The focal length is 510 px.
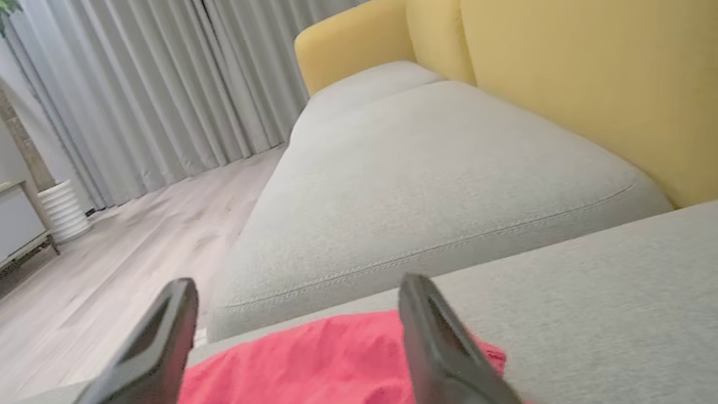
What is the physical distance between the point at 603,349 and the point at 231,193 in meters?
2.556

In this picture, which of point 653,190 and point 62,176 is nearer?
point 653,190

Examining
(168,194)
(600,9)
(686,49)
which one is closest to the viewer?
(686,49)

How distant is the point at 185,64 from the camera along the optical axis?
11.504 ft

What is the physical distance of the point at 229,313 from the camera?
0.603m

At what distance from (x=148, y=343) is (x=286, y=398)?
16.1 centimetres

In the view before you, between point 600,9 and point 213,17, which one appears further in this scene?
point 213,17

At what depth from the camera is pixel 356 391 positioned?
208 millimetres

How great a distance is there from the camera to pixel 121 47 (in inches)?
136.14

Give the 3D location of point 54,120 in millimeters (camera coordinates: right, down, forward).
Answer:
(-2254, -620, 3560)

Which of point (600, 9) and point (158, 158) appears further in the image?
point (158, 158)

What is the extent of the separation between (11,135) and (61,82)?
25.11 inches

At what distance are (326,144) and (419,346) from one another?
1.063 metres

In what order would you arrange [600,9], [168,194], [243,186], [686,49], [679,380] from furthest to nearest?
[168,194] > [243,186] > [600,9] > [686,49] > [679,380]

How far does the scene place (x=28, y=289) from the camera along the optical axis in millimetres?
2270

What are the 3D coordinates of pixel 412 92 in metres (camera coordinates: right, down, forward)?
(0.141, -0.298, 1.459)

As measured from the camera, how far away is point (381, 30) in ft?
8.701

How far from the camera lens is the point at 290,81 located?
3555mm

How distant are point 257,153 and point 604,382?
3543mm

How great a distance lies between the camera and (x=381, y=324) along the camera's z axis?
230mm

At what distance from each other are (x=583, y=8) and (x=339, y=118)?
77.4cm

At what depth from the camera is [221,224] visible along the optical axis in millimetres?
2215

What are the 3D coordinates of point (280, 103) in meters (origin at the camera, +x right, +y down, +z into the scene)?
(-0.560, -0.687, 3.593)
